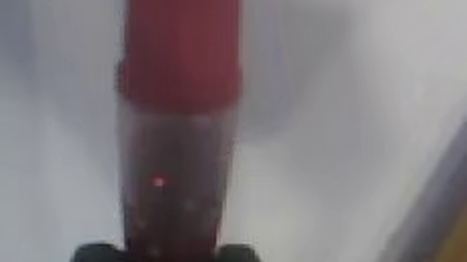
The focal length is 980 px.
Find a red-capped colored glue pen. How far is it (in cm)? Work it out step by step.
Position in the image: (179, 71)
Opposite edges: (121, 177), (225, 181)
Apparent size = sqrt((225 - 121)^2 + (181 - 177)^2) = 104 px
Physical size: about 1.2 cm
Distance from the camera = focal length * physical size / apparent size = 980 * 1.2 / 104 = 11.3 cm
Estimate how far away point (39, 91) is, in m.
0.137
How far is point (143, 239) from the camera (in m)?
0.115
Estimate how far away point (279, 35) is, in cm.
13.6
